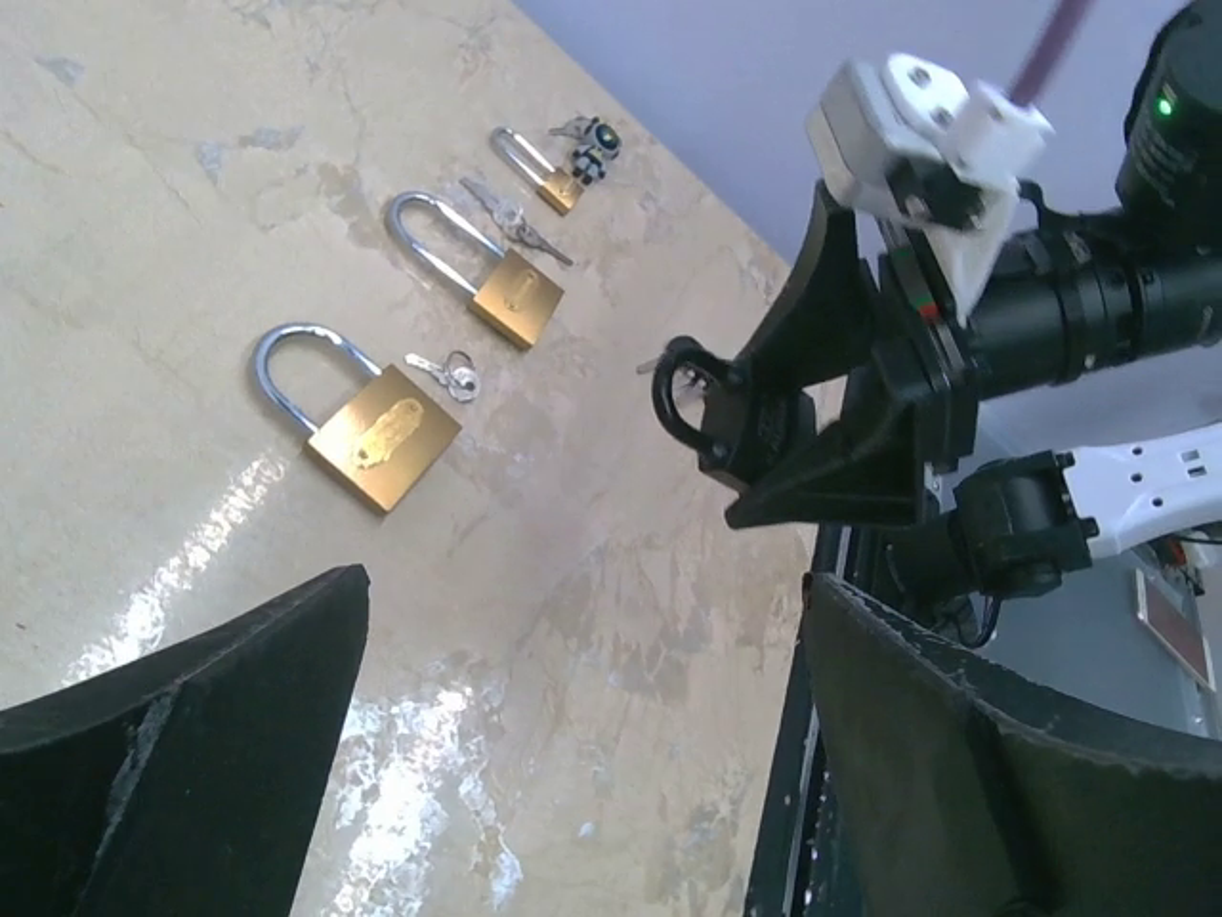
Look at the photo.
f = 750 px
Depth of the brass padlock at column 392, row 430 from the viewer?
Options: 1.956 m | 0.370 m | 0.645 m | 1.123 m
0.370 m
Depth of the small silver key at column 455, row 373 from the viewer?
Options: 0.423 m | 0.213 m
0.423 m
